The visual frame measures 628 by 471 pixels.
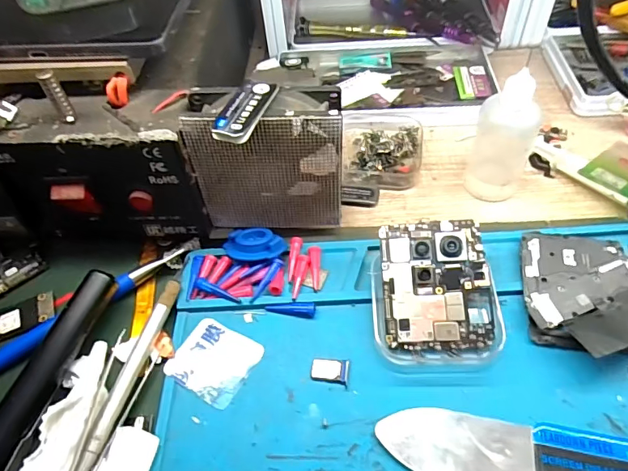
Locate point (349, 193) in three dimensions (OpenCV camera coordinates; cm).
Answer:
(2.3, -2.8, 30.1)

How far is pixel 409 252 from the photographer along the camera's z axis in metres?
0.240

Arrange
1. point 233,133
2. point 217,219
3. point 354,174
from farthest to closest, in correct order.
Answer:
point 354,174
point 217,219
point 233,133

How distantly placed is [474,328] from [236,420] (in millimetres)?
125

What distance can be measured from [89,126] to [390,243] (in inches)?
6.42

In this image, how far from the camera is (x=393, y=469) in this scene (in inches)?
7.76

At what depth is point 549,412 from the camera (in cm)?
20.8

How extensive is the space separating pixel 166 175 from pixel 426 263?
0.469 feet

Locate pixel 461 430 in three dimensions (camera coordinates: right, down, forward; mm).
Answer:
(67, 88, 204)

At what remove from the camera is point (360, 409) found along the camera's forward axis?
0.701 ft

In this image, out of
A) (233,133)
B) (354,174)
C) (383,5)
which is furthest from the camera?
(383,5)

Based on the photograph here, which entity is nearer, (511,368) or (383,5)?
(511,368)

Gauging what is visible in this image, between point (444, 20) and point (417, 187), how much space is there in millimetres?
185

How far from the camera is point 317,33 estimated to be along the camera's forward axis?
42.0 centimetres

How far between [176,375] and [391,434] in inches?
4.29

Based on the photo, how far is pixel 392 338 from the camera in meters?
0.228

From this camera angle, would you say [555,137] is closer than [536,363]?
No

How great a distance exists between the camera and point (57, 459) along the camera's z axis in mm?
199

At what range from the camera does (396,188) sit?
30.6 centimetres

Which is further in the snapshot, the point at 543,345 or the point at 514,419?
the point at 543,345

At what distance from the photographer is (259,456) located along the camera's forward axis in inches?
8.07

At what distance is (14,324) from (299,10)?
382 millimetres

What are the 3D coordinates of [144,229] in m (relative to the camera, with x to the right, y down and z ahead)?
(-0.101, -0.004, 0.268)
